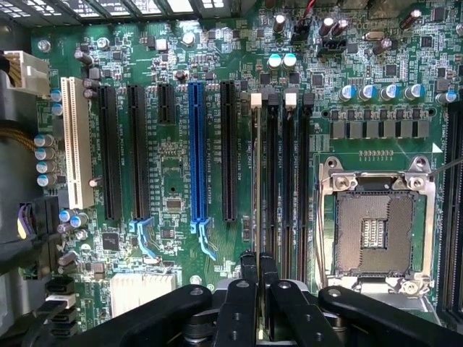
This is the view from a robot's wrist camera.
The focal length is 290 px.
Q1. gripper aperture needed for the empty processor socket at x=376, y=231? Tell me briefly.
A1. Approximately 4.8 centimetres.

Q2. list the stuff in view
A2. A green circuit board, black slots, a blue slot, a white slot, a CPU socket with a metal frame, capacitors, some cables and black gripper fingers.

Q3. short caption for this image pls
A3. A black gripper reaching over a green computer motherboard.

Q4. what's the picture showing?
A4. A wrist-camera view of a green motherboard inside a metal case, with black gripper fingers coming in from the bottom edge near a row of long slots.

